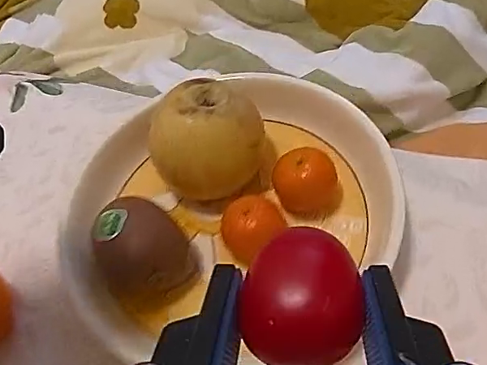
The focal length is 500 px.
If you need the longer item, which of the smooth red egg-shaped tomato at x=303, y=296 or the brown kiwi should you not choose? The smooth red egg-shaped tomato
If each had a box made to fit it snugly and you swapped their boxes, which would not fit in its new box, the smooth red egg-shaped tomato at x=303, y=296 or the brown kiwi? The brown kiwi
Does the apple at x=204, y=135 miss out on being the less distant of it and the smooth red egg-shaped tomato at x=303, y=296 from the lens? Yes
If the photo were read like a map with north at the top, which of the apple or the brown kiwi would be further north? The apple
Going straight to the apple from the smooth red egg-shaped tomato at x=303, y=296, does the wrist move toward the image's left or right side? Left
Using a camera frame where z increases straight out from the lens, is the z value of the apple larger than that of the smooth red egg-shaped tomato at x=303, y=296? Yes
